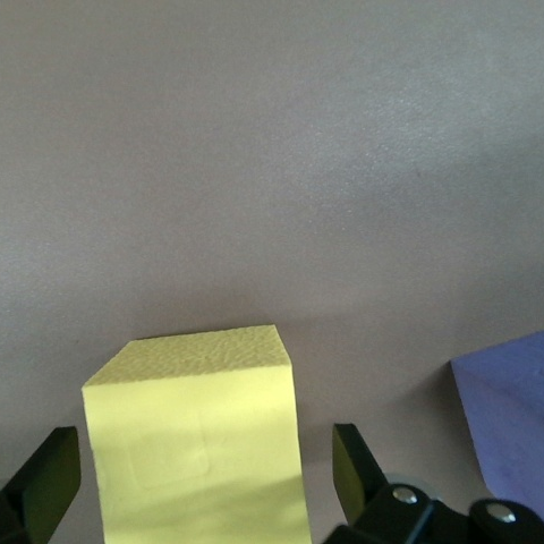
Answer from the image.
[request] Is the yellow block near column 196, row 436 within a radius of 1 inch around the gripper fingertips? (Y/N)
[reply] N
